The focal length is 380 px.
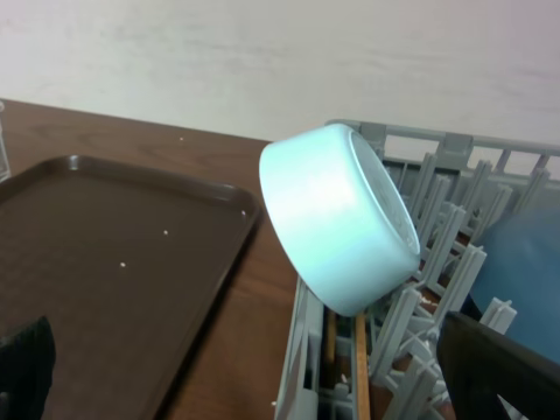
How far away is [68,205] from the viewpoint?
41.4 cm

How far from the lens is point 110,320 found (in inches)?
11.45

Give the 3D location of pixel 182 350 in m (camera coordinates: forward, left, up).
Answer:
(0.275, 0.072, -0.104)

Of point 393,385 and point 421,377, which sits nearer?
point 421,377

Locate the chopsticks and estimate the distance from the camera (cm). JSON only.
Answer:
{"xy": [359, 349], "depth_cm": 27.3}

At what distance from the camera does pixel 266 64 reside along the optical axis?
1.875 feet

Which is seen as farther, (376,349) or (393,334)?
(376,349)

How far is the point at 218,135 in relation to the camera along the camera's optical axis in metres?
0.635

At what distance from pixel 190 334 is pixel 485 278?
21.8 cm

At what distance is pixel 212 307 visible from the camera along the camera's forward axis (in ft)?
1.050

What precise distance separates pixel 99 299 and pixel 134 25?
46.4 cm

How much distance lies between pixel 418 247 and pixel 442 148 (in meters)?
0.262

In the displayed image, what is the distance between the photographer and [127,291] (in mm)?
319

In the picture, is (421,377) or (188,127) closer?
(421,377)

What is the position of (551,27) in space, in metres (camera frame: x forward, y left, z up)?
(0.491, -0.331, 0.224)

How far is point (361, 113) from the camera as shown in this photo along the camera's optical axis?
58.4cm

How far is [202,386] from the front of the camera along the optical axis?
0.259m

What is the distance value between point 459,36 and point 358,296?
0.452m
